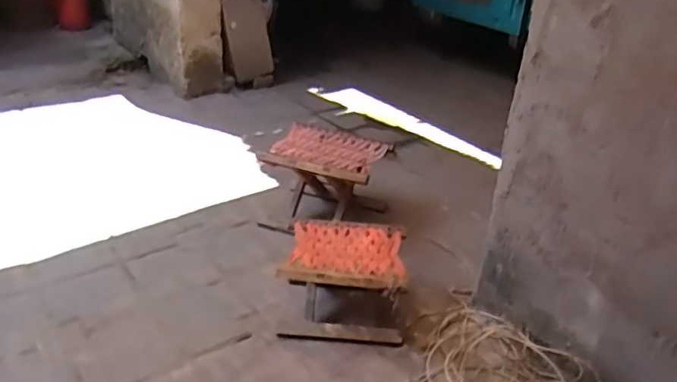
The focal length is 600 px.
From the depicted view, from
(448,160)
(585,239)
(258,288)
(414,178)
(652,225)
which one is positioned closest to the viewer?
(652,225)

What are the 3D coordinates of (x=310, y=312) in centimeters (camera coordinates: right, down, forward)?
(-6.5, 28.3, 141.4)

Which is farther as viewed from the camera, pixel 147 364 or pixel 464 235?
pixel 464 235

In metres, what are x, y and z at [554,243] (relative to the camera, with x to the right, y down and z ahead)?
(0.447, 0.108, 1.254)

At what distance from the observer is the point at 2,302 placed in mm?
1427

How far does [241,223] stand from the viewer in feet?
5.97

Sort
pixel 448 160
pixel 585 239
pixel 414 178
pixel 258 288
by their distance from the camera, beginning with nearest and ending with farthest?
pixel 585 239, pixel 258 288, pixel 414 178, pixel 448 160

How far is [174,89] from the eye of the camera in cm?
274.9

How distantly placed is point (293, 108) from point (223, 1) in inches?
22.14

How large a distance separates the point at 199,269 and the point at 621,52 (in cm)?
111.8

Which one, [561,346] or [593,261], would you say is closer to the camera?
[593,261]

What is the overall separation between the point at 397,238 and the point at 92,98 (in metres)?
1.82

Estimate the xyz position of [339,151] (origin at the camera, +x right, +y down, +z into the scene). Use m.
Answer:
(0.003, -0.116, 1.767)

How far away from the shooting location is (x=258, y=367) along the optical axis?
4.278 ft

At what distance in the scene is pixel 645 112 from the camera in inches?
40.10

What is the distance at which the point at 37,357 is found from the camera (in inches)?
50.84

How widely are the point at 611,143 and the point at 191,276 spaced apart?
105.0 cm

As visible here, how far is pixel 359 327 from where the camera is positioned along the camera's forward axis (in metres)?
1.40

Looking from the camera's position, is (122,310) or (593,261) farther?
(122,310)

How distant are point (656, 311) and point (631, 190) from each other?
23.4 cm

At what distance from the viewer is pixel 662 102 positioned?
989 mm

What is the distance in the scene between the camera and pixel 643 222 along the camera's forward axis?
1090 mm

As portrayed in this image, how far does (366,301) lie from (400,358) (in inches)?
8.44
